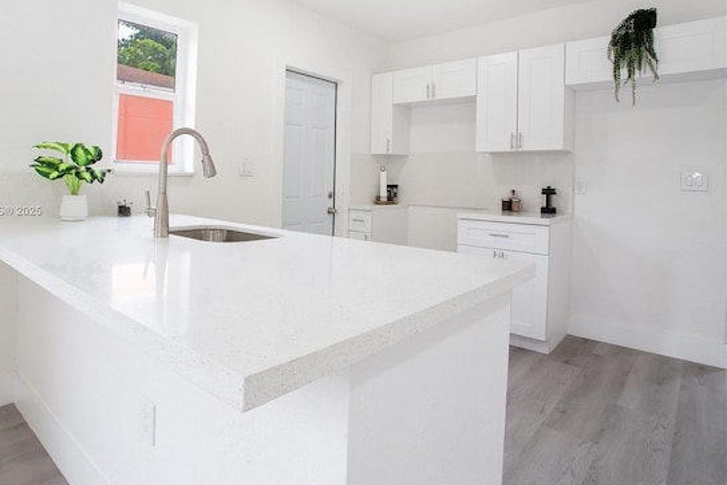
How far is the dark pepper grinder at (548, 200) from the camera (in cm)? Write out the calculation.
Edges: (549, 185), (548, 215)
True size ≈ 22.6 cm
Apparent size = √((549 - 548)² + (215 - 185)²) = 30 px
Focal length ≈ 460 px
Distance = focal length × true size / apparent size = 460 × 22.6 / 30 = 346.5 cm
